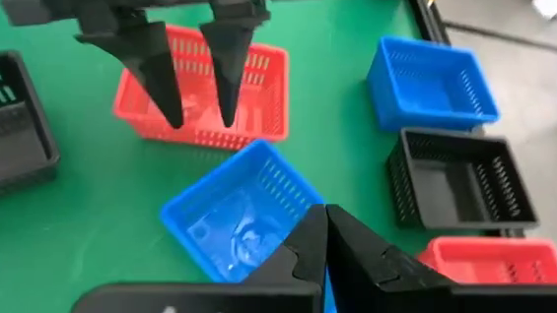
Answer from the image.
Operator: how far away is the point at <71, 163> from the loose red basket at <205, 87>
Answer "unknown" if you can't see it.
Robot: 6.0 inches
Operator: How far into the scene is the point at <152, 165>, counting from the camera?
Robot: 12.3 inches
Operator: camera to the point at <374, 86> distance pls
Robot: 16.4 inches
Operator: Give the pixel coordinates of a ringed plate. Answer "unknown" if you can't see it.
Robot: unknown
